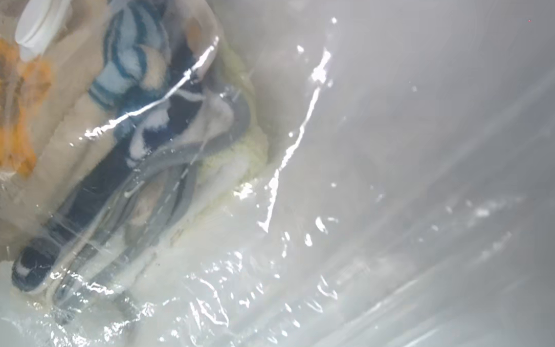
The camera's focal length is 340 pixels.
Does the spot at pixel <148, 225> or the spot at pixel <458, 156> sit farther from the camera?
The spot at pixel <148, 225>.
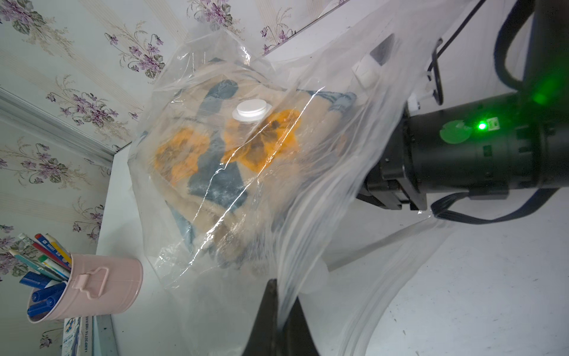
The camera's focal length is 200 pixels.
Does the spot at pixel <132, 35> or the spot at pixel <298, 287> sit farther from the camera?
The spot at pixel <132, 35>.
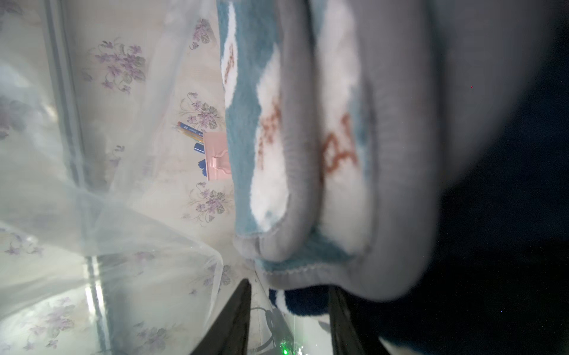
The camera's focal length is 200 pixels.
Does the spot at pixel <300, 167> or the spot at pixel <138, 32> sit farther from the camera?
The spot at pixel <138, 32>.
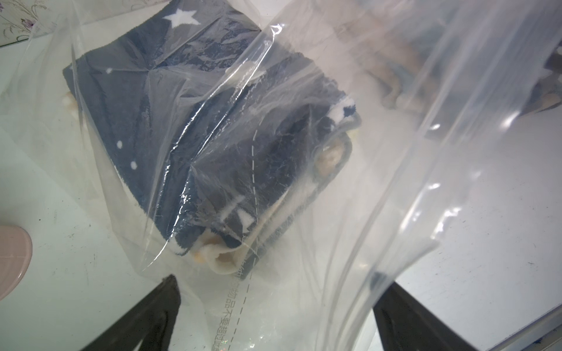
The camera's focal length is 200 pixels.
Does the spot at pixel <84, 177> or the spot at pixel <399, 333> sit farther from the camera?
The spot at pixel <84, 177>.
